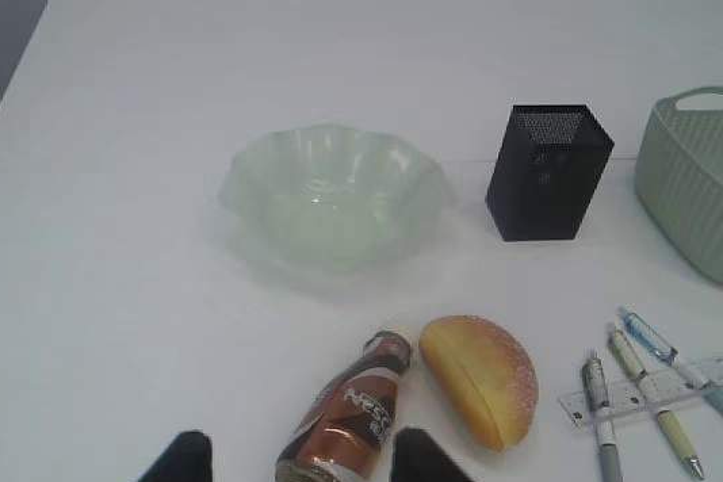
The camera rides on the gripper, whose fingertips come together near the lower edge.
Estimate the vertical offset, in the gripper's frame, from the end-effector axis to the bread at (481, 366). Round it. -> The gripper should go 14 centimeters down.
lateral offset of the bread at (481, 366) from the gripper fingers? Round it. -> 13 centimeters right, more or less.
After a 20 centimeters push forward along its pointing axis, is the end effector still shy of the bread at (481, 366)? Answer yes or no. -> yes
